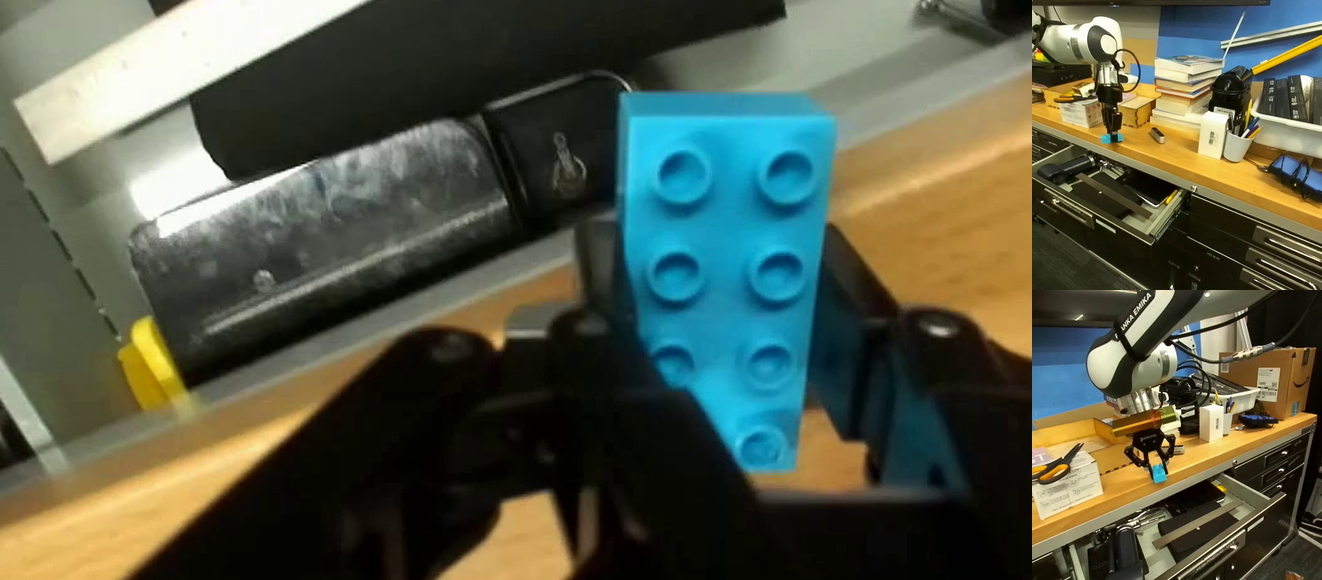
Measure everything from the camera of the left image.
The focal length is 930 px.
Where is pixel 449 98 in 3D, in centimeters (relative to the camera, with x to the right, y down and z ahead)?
(-2.0, -5.9, 28.5)

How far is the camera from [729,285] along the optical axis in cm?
14.8

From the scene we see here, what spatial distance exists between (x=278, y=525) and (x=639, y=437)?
0.119ft

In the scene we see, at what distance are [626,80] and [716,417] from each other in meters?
0.147

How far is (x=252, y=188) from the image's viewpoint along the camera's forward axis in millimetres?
314

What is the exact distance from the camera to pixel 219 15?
0.285m

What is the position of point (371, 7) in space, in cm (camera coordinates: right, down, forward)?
(-4.4, -8.6, 27.7)

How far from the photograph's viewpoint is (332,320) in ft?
1.043

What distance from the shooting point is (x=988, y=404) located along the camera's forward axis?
101 mm

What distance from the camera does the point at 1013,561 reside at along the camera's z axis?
7.6 centimetres

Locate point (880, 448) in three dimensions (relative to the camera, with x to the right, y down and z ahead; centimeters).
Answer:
(5.2, 2.3, 13.2)

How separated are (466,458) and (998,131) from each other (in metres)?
0.103

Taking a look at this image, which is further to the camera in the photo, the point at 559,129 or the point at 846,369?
the point at 559,129

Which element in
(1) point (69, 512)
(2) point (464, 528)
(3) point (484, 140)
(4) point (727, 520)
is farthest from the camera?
(3) point (484, 140)

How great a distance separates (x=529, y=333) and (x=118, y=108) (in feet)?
0.743

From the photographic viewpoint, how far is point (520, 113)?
0.923 feet

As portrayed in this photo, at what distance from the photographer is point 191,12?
287 millimetres

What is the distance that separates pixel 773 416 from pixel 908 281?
0.111ft

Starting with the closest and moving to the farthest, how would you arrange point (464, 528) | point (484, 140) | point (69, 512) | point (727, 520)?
1. point (727, 520)
2. point (464, 528)
3. point (69, 512)
4. point (484, 140)

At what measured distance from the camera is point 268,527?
89mm

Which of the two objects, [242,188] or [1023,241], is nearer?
[1023,241]

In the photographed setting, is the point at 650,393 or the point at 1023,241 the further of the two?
the point at 1023,241

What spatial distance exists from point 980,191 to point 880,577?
0.089 m
